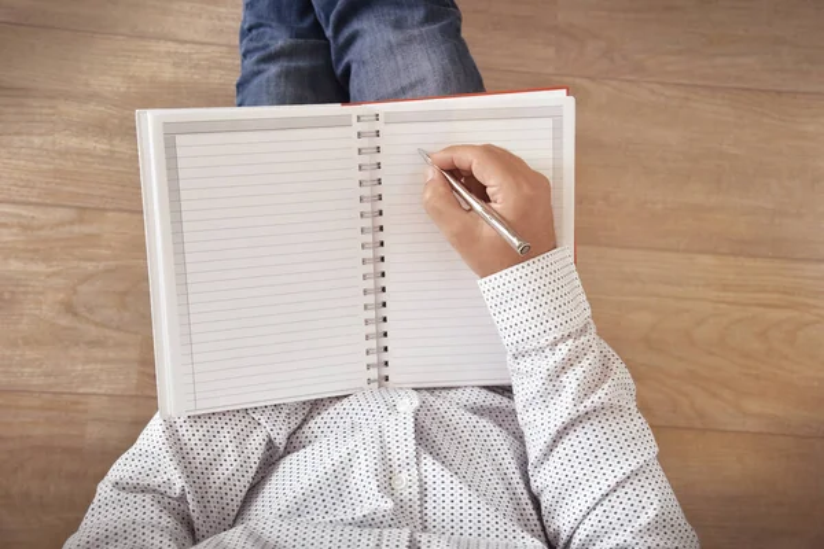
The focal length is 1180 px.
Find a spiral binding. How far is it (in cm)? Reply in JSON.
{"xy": [374, 249], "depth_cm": 89.3}
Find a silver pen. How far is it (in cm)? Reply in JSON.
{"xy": [482, 209], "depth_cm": 84.4}
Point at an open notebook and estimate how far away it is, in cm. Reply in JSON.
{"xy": [323, 247], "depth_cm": 88.3}
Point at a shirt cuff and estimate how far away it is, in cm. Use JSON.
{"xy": [536, 299], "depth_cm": 84.5}
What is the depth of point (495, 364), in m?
0.92
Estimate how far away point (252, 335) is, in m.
0.88
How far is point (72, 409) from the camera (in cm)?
114.4
